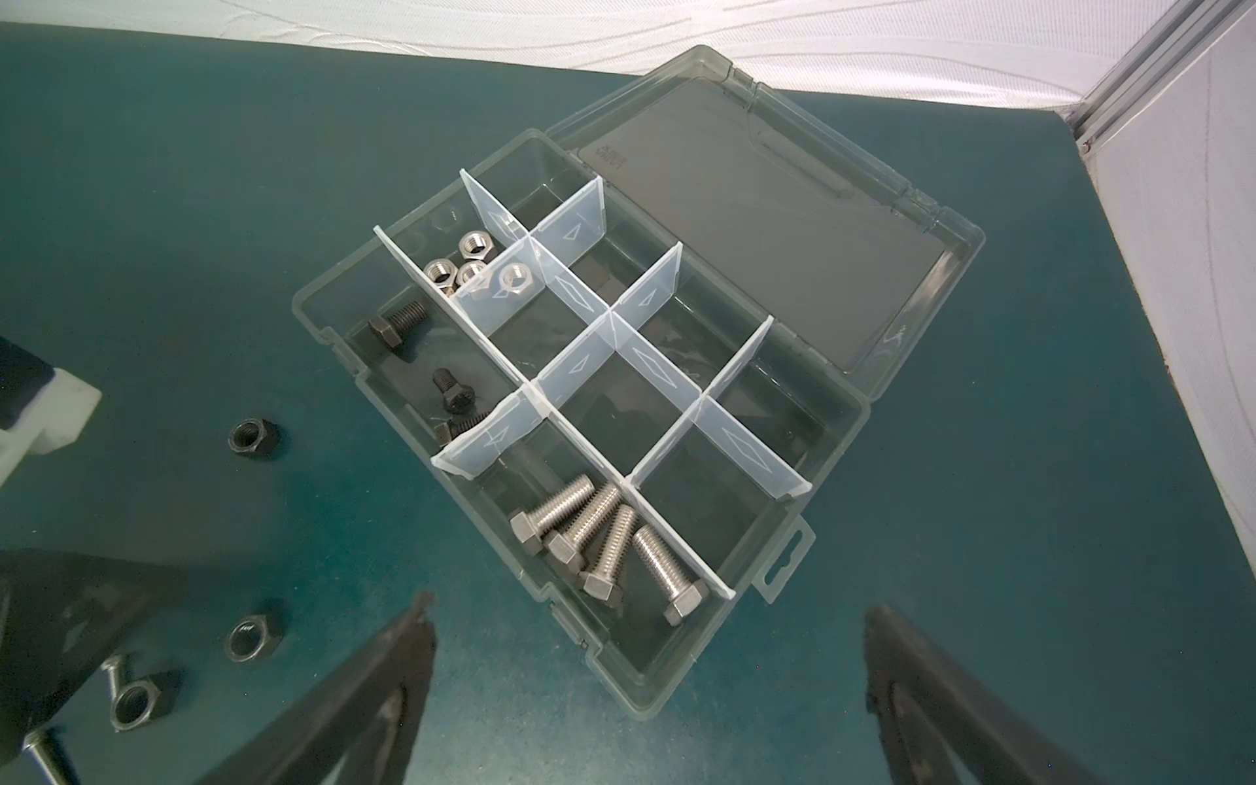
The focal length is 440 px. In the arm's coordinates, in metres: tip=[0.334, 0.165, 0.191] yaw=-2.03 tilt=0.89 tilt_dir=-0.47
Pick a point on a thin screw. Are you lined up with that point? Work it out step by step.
Thin screw: at (599, 581)
Where the gripper would land if lowered straight down: (637, 608)
Offset right in the image ≈ -0.021 m
Offset up in the image ≈ 0.013 m
Image right, in the arm's axes = (cos(yaw), sin(yaw)) = (cos(-2.03), sin(-2.03)) = (-0.443, -0.896)
Image up, in the arm's axes = (-sin(yaw), cos(yaw)) = (0.896, -0.443)
Move = offset right × image right + offset up × image up = -0.021 × (-0.443, -0.896) + 0.013 × (0.896, -0.443) = (0.021, 0.013) m
Goal = tip + move = (0.334, 0.165) + (0.021, 0.013) = (0.355, 0.178) m
Distance to move = √(0.021² + 0.013²) = 0.025 m
Lined up (within 0.02 m)? 0.025 ≥ 0.02, so no
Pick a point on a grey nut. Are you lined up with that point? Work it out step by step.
Grey nut: at (250, 642)
Where the gripper would land if lowered straight down: (637, 608)
Offset right in the image ≈ -0.214 m
Offset up in the image ≈ -0.013 m
Image right, in the arm's axes = (cos(yaw), sin(yaw)) = (cos(-2.03), sin(-2.03)) = (-0.443, -0.896)
Image up, in the arm's axes = (-sin(yaw), cos(yaw)) = (0.896, -0.443)
Move = offset right × image right + offset up × image up = -0.214 × (-0.443, -0.896) + (-0.013) × (0.896, -0.443) = (0.083, 0.198) m
Goal = tip + move = (0.334, 0.165) + (0.083, 0.198) = (0.417, 0.363) m
Distance to move = √(0.083² + 0.198²) = 0.215 m
Lined up (within 0.02 m)? 0.215 ≥ 0.02, so no
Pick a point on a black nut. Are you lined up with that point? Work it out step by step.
Black nut: at (255, 437)
Where the gripper would land if lowered straight down: (637, 608)
Offset right in the image ≈ -0.247 m
Offset up in the image ≈ 0.095 m
Image right, in the arm's axes = (cos(yaw), sin(yaw)) = (cos(-2.03), sin(-2.03)) = (-0.443, -0.896)
Image up, in the arm's axes = (-sin(yaw), cos(yaw)) = (0.896, -0.443)
Move = offset right × image right + offset up × image up = -0.247 × (-0.443, -0.896) + 0.095 × (0.896, -0.443) = (0.195, 0.179) m
Goal = tip + move = (0.334, 0.165) + (0.195, 0.179) = (0.529, 0.344) m
Distance to move = √(0.195² + 0.179²) = 0.265 m
Lined up (within 0.02 m)? 0.265 ≥ 0.02, so no
